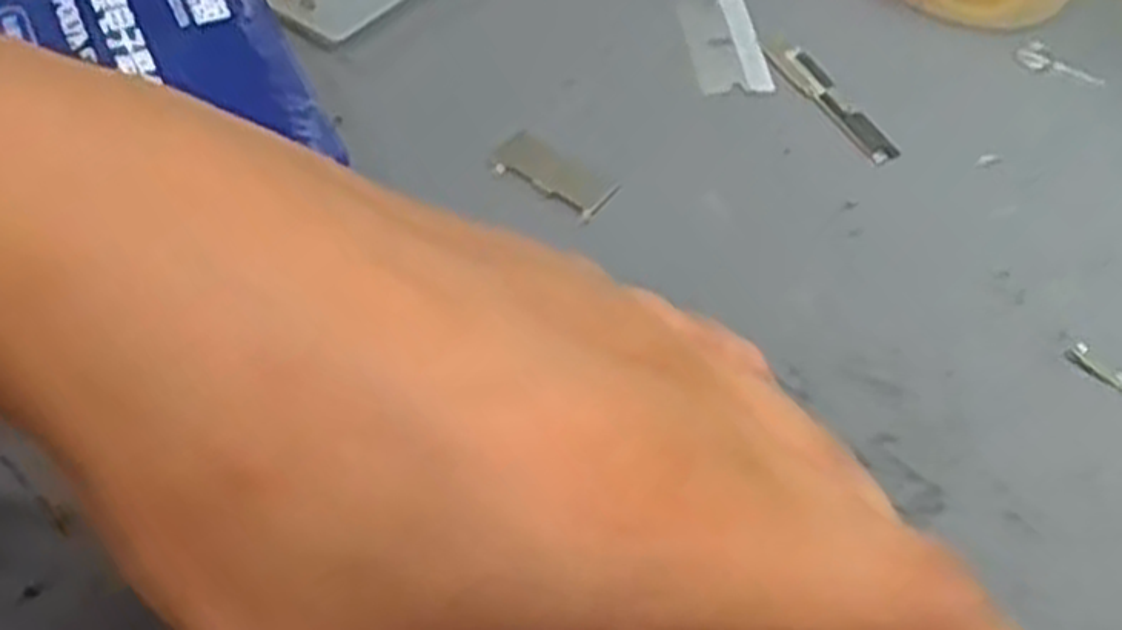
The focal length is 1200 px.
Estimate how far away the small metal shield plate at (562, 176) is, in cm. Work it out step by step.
Endpoints: (498, 145), (604, 206)
Real span ≈ 2.8 cm
Span in the image = √((604 − 498)² + (206 − 145)²) = 122 px
Depth = focal length × real span ÷ span in the image = 1200 × 2.8 ÷ 122 = 27.5 cm
